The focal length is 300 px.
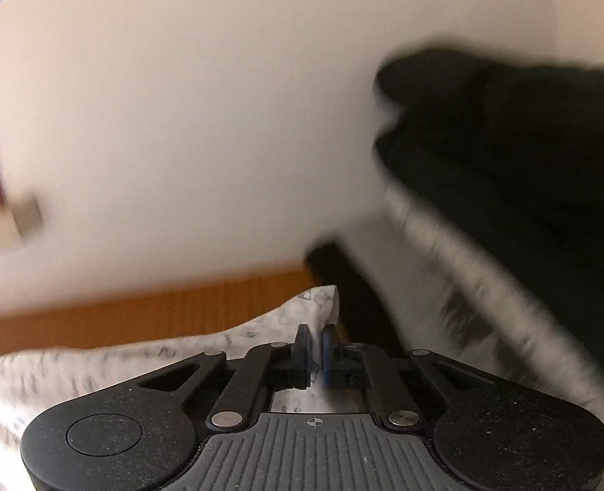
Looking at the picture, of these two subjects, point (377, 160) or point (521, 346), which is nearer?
point (521, 346)

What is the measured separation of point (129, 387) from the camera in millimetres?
64

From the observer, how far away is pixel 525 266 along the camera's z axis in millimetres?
103

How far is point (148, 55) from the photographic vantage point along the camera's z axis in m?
0.16

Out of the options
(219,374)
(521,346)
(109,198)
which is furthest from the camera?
(109,198)

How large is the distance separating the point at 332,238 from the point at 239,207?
74 millimetres

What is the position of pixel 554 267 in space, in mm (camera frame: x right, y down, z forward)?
(99, 8, 89)

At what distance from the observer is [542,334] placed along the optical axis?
9.0 centimetres

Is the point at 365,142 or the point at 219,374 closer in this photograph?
the point at 219,374

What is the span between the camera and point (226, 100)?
18.6 centimetres

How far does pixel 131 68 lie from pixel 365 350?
0.718 ft

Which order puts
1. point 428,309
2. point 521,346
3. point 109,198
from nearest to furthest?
1. point 521,346
2. point 428,309
3. point 109,198

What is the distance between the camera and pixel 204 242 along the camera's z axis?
0.23 m

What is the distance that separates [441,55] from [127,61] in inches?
8.00

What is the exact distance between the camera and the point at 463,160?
13.7cm

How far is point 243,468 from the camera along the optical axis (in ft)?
0.14

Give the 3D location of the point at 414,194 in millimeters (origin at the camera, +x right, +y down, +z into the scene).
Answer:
(73, -34, 188)

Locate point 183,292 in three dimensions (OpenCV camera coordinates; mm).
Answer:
(-93, 36, 225)

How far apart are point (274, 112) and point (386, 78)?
81 mm

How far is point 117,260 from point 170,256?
5.0cm

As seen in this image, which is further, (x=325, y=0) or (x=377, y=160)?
(x=377, y=160)

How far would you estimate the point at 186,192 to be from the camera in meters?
0.21

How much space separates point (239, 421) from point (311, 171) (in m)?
0.19
